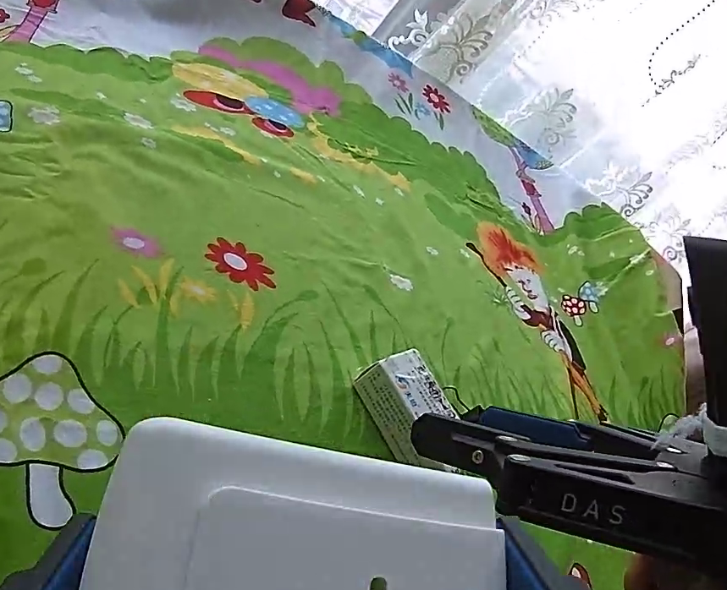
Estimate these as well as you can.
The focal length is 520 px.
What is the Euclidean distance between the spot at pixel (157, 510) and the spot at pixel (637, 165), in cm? 91.8 centimetres.
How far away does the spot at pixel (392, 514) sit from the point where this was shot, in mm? 96 millimetres.
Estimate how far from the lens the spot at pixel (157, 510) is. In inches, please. 3.2 inches.
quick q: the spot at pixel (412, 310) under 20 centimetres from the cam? No.
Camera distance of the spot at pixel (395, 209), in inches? 17.1 inches.
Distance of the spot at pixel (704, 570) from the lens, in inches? 4.7 inches.
